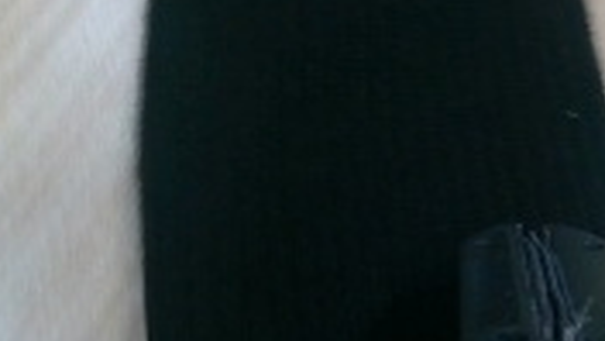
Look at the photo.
Which is farther out, point <101, 87> or point <207, 201>?
Point <101, 87>.
Kindly provide the distance between point <101, 87> and point <489, 191>.
0.063 m.
What's the camera's distance to point <245, 63>?
0.108 m.
